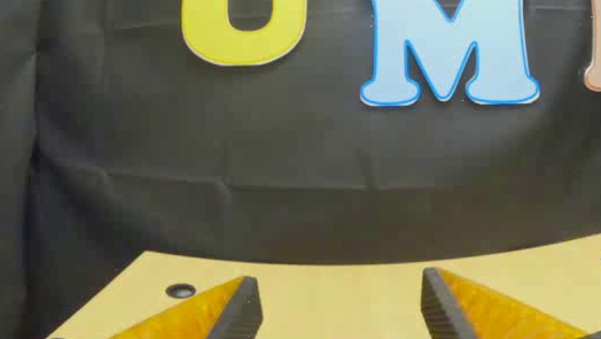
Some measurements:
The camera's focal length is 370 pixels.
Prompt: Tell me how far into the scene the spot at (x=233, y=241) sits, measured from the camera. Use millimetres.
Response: Looks like 761 millimetres.

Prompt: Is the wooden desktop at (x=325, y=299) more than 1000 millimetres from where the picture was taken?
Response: Nope.

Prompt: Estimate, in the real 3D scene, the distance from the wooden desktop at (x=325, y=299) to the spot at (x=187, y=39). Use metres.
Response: It comes to 0.631 metres.

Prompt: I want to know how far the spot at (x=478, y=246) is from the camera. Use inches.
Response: It's roughly 27.9 inches from the lens.

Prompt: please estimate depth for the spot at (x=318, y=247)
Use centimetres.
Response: 74.0 centimetres, roughly.

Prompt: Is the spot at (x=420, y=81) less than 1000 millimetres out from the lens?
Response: Yep.

